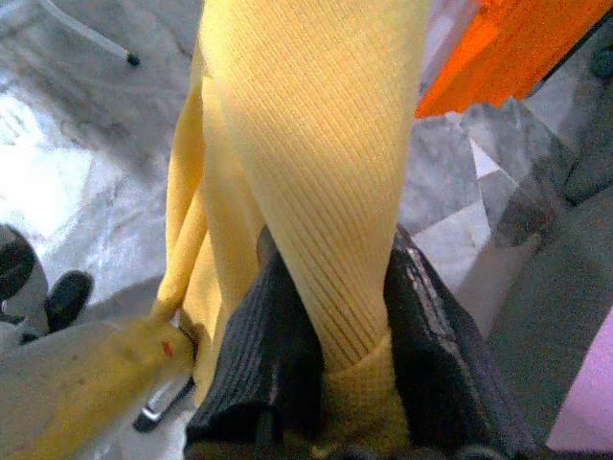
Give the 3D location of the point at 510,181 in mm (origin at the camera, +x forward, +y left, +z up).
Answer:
(1195, -623, 135)

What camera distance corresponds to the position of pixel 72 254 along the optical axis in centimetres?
83.5

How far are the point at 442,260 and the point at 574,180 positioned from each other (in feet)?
1.63

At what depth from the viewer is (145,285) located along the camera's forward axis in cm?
84.5

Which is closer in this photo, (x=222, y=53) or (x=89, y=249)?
(x=222, y=53)

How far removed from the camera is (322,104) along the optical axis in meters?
0.06

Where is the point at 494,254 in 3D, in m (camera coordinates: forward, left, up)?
(1.088, -0.524, -0.081)

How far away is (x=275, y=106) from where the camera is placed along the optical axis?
2.39 inches

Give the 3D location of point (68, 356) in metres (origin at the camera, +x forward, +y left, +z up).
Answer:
(0.252, 0.155, -0.085)

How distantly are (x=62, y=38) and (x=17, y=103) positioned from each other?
22.1cm

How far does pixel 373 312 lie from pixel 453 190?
115.7 cm

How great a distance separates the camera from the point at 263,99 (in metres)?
0.06

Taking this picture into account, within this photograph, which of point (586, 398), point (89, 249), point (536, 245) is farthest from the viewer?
point (536, 245)

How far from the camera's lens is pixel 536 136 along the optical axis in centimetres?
129.3

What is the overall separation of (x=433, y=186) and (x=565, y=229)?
1.121 feet

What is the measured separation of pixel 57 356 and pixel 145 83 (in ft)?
3.11

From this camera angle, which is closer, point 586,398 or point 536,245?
point 586,398

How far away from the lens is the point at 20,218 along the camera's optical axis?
33.20 inches

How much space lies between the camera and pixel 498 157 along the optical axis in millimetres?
1219

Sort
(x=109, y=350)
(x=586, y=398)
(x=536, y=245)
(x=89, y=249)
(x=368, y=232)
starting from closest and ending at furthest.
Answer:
(x=368, y=232)
(x=109, y=350)
(x=586, y=398)
(x=89, y=249)
(x=536, y=245)

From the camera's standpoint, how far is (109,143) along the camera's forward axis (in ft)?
3.11

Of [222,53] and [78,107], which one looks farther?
[78,107]

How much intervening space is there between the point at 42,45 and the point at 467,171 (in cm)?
121.9
